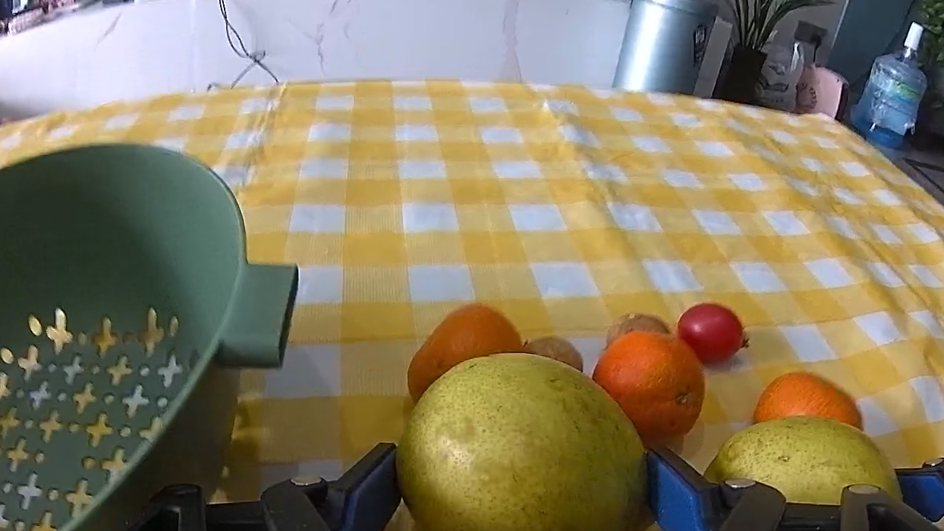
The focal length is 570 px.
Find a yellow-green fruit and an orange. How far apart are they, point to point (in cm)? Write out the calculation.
Yellow-green fruit: pixel (523, 473), depth ≈ 11.8 cm
Orange: pixel (653, 378), depth ≈ 19.2 cm
Difference in the image plane ≈ 4.6 cm
Depth difference = 19.2 - 11.8 = 7.4 cm
Total distance = √(difference in the image plane² + depth difference²) = √(4.6² + 7.4²) = 8.7 cm
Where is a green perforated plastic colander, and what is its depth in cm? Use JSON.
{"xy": [92, 303], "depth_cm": 19.6}
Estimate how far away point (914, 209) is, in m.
0.452
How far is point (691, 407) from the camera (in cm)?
19.7
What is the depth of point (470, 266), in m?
0.280
